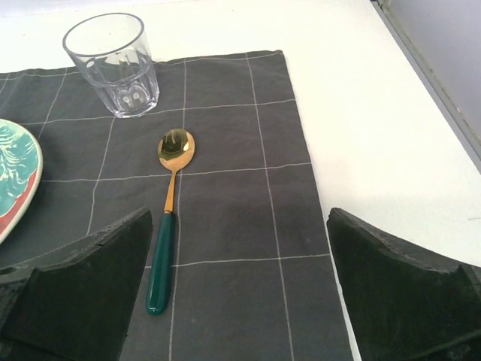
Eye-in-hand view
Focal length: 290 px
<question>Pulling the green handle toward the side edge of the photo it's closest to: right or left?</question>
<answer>Left.</answer>
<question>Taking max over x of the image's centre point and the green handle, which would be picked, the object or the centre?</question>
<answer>The centre.</answer>
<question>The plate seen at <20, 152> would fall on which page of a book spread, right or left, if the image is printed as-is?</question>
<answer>Left.</answer>
